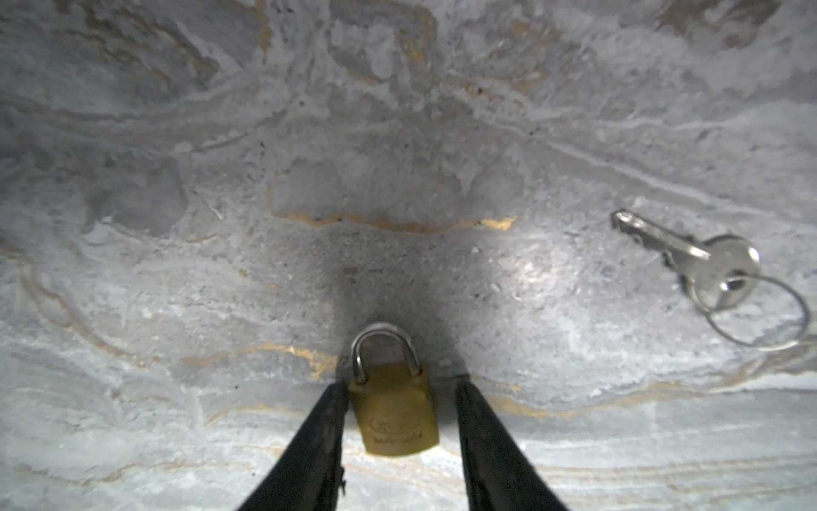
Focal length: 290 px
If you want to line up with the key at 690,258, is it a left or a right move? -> Confirmed: right.
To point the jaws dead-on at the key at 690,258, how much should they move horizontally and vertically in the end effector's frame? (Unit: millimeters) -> It's 81 mm to the right and 47 mm up.
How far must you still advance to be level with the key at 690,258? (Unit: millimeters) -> About 6 mm.
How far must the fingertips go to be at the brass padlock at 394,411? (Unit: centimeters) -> Around 0.7 cm to the brass padlock at 394,411.
